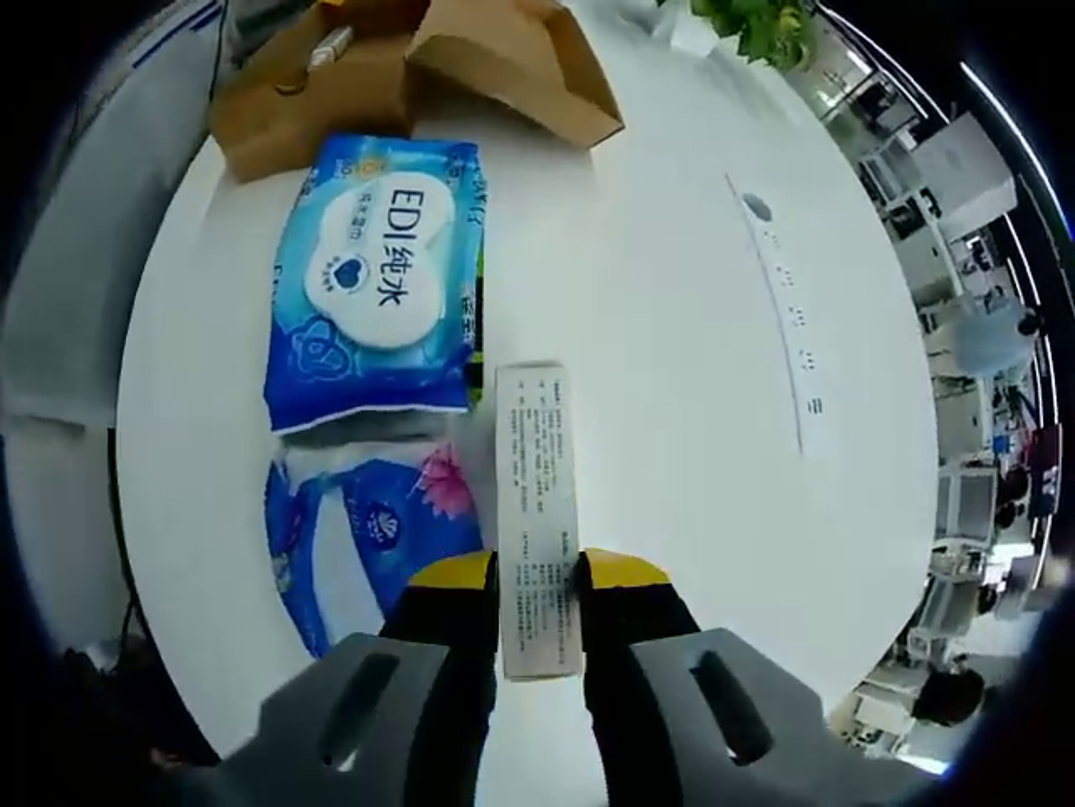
Q: Hey, quick one: which is bigger in the real world, the pink flower seen at x=442, y=479 or the white printed strip seen at x=534, y=458?
A: The white printed strip
Q: For the long white power strip seen at x=800, y=332, the stationary target, which direction must the white printed strip seen at x=534, y=458 be moved horizontally in the image?
A: Right
Q: Quick one: in the image, is the pink flower seen at x=442, y=479 right of the long white power strip seen at x=800, y=332 or left of it?
A: Left
Q: quick one: in the image, would the long white power strip seen at x=800, y=332 go down or up to get to the white printed strip seen at x=534, y=458?
A: Down
Q: The long white power strip seen at x=800, y=332 is fixed in place. Closer to the camera or farther from it: which way does the pink flower seen at x=442, y=479 have to go to reach it?
A: Farther
Q: Depth from the camera, the white printed strip seen at x=534, y=458 as reference: is the long white power strip seen at x=800, y=332 farther or closer?
A: Farther
